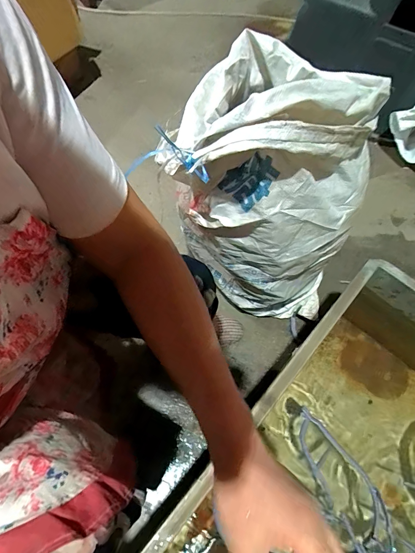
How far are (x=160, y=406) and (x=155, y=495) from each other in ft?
0.544

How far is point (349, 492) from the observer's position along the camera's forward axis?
0.594m

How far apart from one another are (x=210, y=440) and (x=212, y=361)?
67 mm

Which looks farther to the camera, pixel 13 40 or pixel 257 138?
pixel 257 138

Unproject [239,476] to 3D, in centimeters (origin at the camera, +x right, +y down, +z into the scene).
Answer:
(2.4, 14.9, 23.1)

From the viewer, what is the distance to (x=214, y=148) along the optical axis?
0.361 meters

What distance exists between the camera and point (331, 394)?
67.9 cm

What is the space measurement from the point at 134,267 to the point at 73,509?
0.660ft

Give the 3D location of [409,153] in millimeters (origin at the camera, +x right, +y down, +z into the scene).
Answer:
(701, -427, 1081)

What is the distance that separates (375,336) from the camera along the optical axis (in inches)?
28.28

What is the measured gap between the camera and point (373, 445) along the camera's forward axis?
63.7cm

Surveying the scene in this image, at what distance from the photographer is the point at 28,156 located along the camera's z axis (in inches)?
7.73

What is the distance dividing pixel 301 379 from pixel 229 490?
0.499m

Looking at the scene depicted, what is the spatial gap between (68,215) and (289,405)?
602 millimetres

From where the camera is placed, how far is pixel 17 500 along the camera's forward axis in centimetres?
23.9

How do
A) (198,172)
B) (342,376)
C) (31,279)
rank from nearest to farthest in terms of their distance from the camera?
(31,279)
(198,172)
(342,376)

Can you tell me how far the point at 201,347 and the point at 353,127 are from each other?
344 mm

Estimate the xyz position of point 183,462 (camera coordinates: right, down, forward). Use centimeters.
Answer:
(-5.0, 39.0, 65.4)

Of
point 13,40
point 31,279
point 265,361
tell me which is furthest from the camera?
point 265,361

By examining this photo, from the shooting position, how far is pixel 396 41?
0.790m

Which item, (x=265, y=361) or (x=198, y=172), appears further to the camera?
(x=265, y=361)

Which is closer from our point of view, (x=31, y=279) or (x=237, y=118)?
(x=31, y=279)

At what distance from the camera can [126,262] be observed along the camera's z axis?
29.7 centimetres
